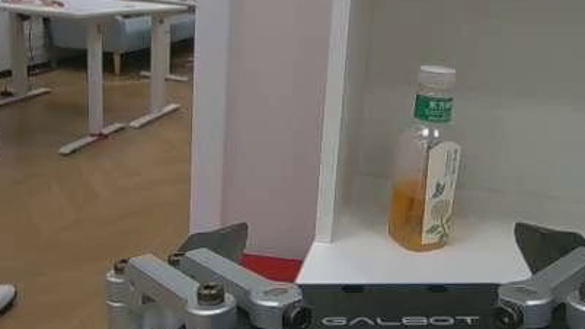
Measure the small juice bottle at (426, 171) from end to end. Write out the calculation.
Physical size ≈ 20.5 cm
Edges: (418, 251), (437, 66)
Size in pixels = √((437 − 418)² + (251 − 66)²) = 186 px
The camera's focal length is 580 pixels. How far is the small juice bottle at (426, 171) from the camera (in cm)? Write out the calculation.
Depth = focal length × physical size ÷ size in pixels = 580 × 20.5 ÷ 186 = 63.9 cm
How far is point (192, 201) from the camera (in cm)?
92.9
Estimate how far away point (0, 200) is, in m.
2.420
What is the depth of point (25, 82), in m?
4.069
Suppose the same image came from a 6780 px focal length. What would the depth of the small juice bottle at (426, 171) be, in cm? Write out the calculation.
Depth = focal length × physical size ÷ size in pixels = 6780 × 20.5 ÷ 186 = 747.3 cm
